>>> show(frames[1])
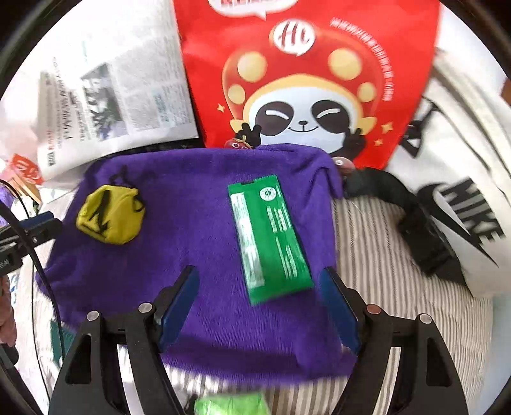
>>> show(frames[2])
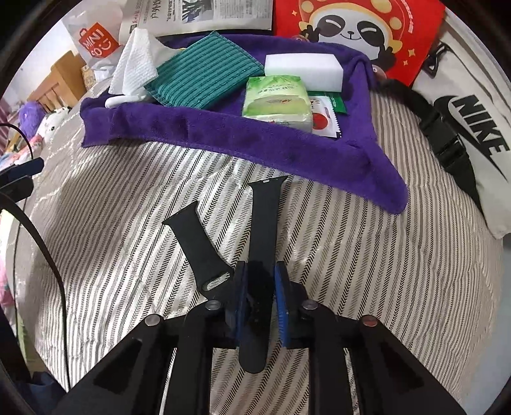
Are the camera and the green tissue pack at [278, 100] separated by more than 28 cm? no
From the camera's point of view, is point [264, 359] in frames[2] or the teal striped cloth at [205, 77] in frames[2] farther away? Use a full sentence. Ranking the teal striped cloth at [205, 77] in frames[2] and point [264, 359] in frames[2] by depth, the farther comes out as the teal striped cloth at [205, 77] in frames[2].
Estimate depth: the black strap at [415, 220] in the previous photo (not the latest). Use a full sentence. The depth at the black strap at [415, 220] in the previous photo (not the latest) is 16.2 cm.
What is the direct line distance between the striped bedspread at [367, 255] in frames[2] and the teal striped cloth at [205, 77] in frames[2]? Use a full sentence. From the striped bedspread at [367, 255] in frames[2] to the teal striped cloth at [205, 77] in frames[2] it is 22.3 cm.
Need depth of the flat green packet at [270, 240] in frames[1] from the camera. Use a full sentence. The camera's distance to the flat green packet at [270, 240] in frames[1] comes out to 17.9 cm.
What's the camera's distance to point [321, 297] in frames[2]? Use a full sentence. Relative to the camera, point [321, 297] in frames[2] sits at a depth of 11.8 cm.
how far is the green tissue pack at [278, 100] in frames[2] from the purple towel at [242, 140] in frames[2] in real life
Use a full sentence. The estimated distance from the green tissue pack at [278, 100] in frames[2] to the purple towel at [242, 140] in frames[2] is 4.2 cm.
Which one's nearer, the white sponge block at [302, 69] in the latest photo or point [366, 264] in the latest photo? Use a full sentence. Between point [366, 264] in the latest photo and the white sponge block at [302, 69] in the latest photo, the nearer to the camera turns out to be point [366, 264] in the latest photo.
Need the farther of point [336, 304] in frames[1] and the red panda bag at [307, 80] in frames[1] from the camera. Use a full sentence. Given point [336, 304] in frames[1] and the red panda bag at [307, 80] in frames[1], the farther one from the lens is the red panda bag at [307, 80] in frames[1].
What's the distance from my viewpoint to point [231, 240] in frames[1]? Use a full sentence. The depth at point [231, 240] in frames[1] is 18.4 cm.
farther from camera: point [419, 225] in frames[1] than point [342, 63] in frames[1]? yes
